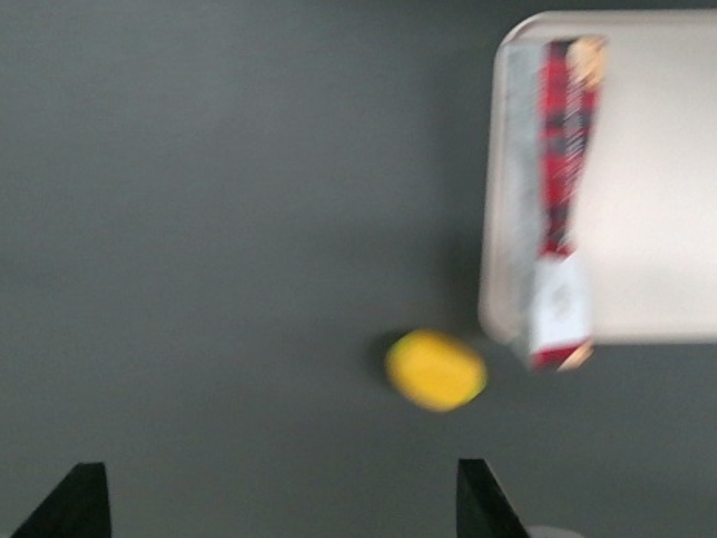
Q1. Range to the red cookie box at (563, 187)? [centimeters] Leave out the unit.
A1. 47.7

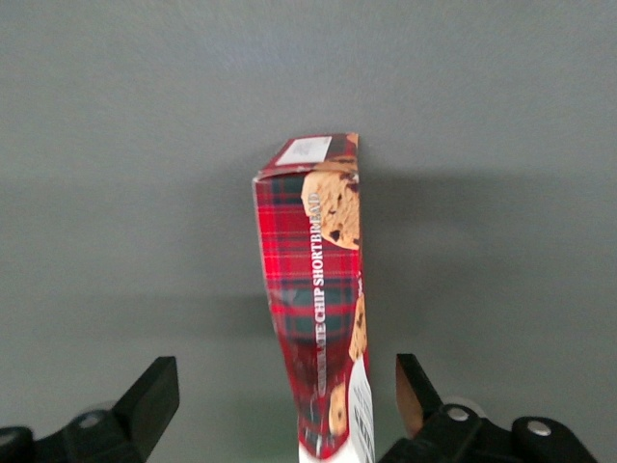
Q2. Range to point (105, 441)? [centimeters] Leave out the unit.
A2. 9.3

